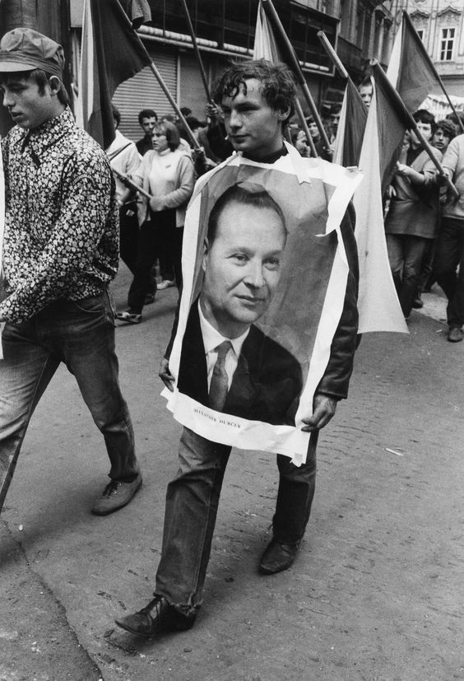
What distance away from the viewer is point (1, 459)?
10.3 feet

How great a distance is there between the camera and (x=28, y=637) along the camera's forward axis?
270 cm

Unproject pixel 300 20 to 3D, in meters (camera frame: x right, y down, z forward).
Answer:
(2.50, -11.63, 27.64)

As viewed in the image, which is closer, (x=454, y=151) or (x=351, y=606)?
(x=351, y=606)

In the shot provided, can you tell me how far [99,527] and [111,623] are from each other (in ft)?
2.51

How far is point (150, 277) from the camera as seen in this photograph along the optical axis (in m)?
7.38

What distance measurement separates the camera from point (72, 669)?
2539 millimetres

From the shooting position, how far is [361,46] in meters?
44.6

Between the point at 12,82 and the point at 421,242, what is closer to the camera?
the point at 12,82

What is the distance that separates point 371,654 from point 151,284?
5.42m

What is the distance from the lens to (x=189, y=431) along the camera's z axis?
8.95ft

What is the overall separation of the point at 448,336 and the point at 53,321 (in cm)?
470

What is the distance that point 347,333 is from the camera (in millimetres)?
2627

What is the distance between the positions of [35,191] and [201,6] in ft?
64.1

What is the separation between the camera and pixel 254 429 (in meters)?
2.62

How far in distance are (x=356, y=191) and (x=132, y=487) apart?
214 centimetres

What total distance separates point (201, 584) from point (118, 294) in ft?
19.1

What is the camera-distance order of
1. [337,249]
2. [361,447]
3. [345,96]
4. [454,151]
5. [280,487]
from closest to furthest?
[337,249] → [280,487] → [361,447] → [345,96] → [454,151]

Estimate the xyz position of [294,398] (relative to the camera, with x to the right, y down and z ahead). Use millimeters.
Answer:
(213, 201, 2613)

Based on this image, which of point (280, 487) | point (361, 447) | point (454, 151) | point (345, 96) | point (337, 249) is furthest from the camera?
point (454, 151)

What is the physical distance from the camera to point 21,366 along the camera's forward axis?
319 cm

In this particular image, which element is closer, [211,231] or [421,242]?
[211,231]

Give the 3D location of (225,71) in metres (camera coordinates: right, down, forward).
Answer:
(-0.02, -0.93, 2.62)
